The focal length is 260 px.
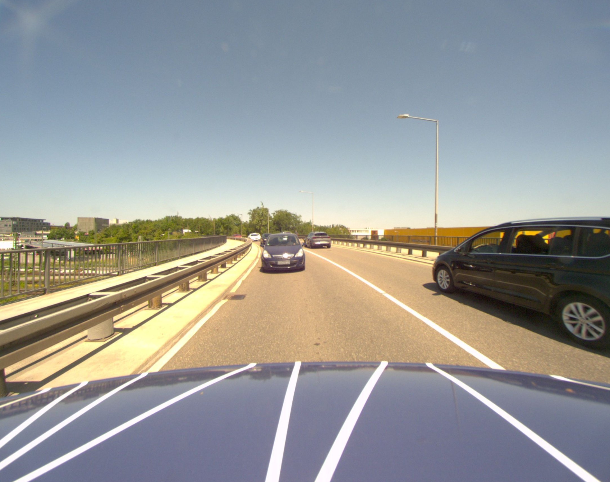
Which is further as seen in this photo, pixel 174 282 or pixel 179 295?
pixel 179 295

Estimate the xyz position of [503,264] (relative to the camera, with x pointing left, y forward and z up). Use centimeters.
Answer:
(-346, 455, -41)

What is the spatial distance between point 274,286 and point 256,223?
72.6 metres

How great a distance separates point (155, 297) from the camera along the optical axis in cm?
434

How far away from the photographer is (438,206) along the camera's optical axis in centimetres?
1641

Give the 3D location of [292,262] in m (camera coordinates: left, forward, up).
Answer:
(0.48, 9.77, -0.83)

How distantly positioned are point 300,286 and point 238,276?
2631mm

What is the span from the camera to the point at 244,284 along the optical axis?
8112 millimetres

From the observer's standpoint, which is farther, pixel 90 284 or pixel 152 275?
pixel 152 275

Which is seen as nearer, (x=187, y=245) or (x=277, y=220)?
(x=187, y=245)

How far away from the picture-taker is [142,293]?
4.58 metres

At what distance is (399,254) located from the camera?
15.3 metres

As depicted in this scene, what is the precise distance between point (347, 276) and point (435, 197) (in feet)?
34.9

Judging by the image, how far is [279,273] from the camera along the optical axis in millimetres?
10027

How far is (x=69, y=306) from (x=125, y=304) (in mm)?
2996

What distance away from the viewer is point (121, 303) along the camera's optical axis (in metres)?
4.06

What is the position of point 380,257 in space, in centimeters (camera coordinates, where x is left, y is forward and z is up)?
(-448, 1538, -97)

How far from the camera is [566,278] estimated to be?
349 centimetres

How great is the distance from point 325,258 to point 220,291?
9204mm

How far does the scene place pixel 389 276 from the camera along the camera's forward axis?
9.12 meters

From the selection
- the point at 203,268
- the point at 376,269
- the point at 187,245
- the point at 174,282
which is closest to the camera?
the point at 174,282

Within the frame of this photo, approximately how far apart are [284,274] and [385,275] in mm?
3663

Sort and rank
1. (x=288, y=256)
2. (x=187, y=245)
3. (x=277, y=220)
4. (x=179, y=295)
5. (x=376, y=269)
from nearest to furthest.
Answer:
(x=179, y=295), (x=288, y=256), (x=376, y=269), (x=187, y=245), (x=277, y=220)
